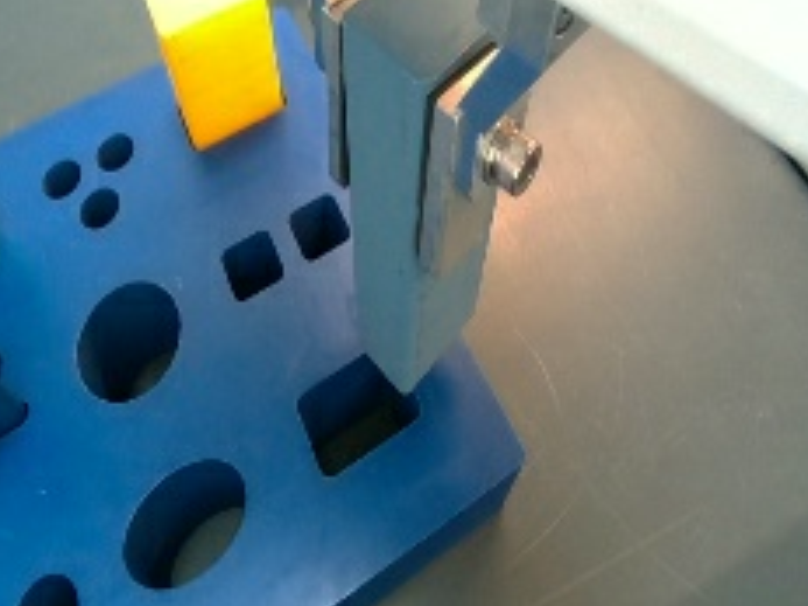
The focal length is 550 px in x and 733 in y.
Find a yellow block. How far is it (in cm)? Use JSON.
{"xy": [215, 57], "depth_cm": 24.4}
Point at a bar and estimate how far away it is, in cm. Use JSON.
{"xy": [397, 243], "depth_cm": 15.2}
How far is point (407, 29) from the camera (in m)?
0.120
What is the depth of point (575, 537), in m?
0.242
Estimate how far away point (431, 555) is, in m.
0.226
